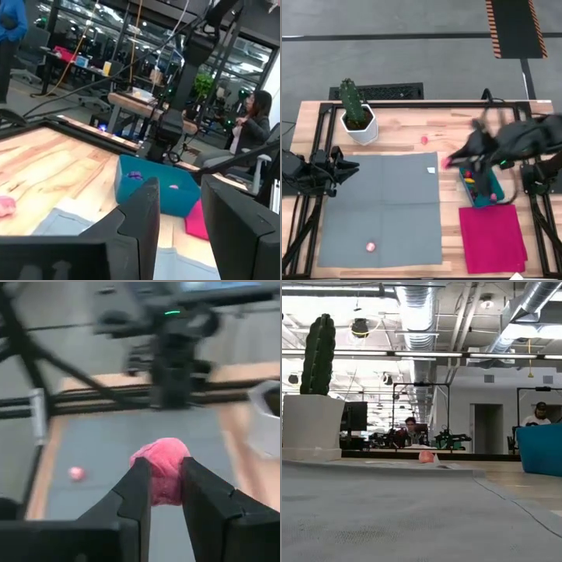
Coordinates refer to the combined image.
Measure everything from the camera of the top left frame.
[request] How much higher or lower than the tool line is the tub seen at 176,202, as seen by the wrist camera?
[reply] Down by 9.9 inches
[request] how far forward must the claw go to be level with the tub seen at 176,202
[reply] 14.5 inches
